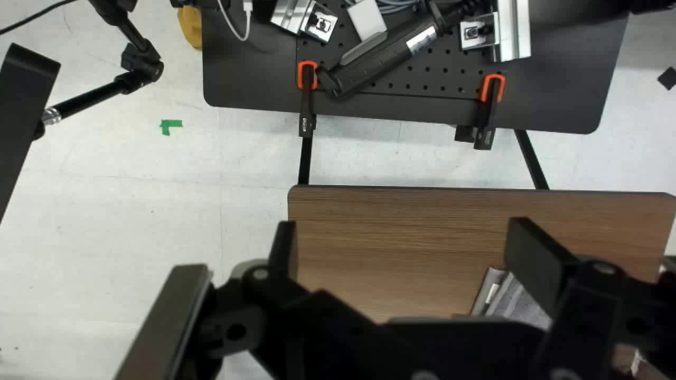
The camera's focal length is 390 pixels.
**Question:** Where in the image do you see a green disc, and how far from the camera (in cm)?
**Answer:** no green disc visible

**Question:** Which has more distance from the camera: the point at (x=470, y=39) or the point at (x=62, y=71)?
**Answer:** the point at (x=62, y=71)

**Question:** Where in the image do you see any tabletop, and how far from the camera (in cm)?
**Answer:** (x=391, y=203), 65.2 centimetres

**Question:** In this photo, does the point at (x=648, y=182) lie less than 50 centimetres from the point the shot was taken from?
**Answer:** no

